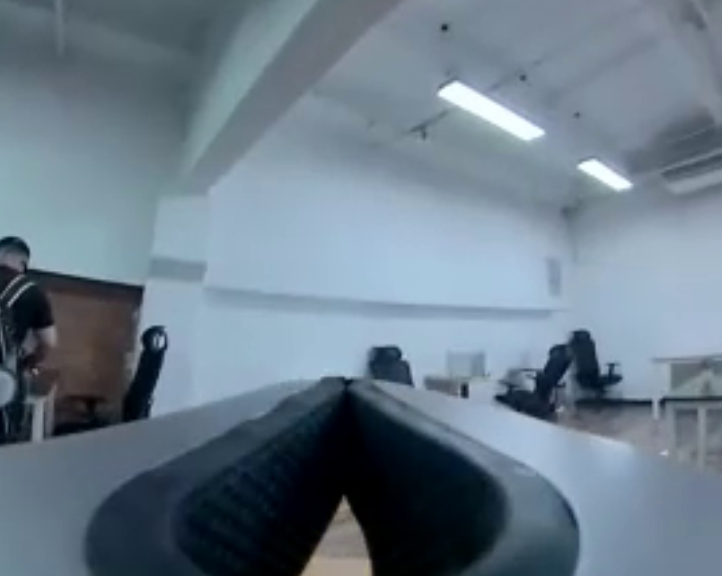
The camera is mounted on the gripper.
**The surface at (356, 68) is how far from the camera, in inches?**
About 114.8 inches.

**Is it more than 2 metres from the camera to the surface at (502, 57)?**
yep

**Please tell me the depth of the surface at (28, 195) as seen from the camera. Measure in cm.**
About 220.2 centimetres.

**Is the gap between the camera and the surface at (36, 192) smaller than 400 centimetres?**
yep

